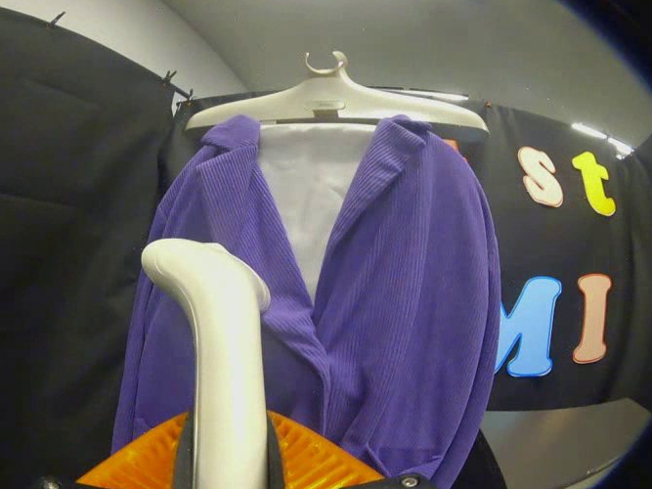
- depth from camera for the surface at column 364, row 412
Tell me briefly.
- Roughly 21.8 cm from the viewpoint.
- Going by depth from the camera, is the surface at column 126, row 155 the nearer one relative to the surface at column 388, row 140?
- no
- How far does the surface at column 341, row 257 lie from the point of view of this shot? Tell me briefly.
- It's about 28.0 cm away.
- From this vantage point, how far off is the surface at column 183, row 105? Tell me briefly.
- Depth: 107.7 cm.
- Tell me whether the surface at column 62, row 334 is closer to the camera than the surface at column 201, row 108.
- yes
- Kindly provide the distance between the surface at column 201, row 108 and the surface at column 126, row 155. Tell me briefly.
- I'd say 38.3 cm.
